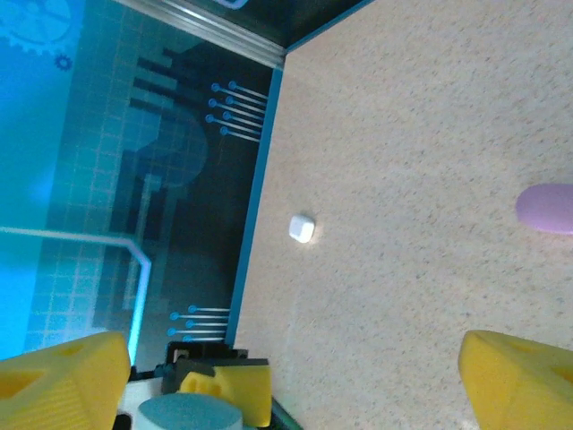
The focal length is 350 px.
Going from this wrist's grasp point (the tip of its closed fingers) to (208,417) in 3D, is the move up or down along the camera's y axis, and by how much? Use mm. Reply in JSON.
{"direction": "down", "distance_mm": 54}

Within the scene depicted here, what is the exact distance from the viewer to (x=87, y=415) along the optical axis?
0.250 feet

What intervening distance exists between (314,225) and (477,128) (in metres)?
0.302

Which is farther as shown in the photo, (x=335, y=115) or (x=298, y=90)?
(x=298, y=90)

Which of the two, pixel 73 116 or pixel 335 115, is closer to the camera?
pixel 335 115

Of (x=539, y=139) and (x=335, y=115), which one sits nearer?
(x=539, y=139)

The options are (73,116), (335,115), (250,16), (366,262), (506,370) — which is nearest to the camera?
(506,370)

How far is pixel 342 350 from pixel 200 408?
1.236 feet

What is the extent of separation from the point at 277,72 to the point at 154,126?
33.5cm

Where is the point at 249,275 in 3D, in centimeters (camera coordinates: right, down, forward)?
(-8.7, 12.8, 79.3)

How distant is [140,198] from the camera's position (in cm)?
75.2

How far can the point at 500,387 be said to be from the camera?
0.251 ft

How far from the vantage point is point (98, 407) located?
0.264ft

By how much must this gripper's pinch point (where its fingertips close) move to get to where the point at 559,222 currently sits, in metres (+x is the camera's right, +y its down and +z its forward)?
(0.220, -0.031, 0.190)

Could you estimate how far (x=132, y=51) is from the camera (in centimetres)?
71.8

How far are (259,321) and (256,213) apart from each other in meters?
0.248

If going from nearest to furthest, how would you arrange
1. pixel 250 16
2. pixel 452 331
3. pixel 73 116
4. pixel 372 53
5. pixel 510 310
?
1. pixel 510 310
2. pixel 452 331
3. pixel 372 53
4. pixel 73 116
5. pixel 250 16

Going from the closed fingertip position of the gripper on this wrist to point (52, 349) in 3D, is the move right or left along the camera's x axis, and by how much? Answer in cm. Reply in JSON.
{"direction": "left", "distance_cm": 5.5}

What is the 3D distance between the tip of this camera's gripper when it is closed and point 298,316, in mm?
533

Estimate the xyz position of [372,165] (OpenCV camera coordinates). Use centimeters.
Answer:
(12.5, -7.8, 51.4)

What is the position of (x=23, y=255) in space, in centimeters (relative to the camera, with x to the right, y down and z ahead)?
(-50.0, 7.0, 65.6)

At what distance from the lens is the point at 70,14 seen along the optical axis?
2.162ft

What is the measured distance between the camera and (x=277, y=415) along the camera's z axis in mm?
603

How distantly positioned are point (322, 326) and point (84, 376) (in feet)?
1.654

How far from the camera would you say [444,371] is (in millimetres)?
370

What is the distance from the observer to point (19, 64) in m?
0.628

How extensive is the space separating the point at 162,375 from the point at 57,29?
0.707 meters
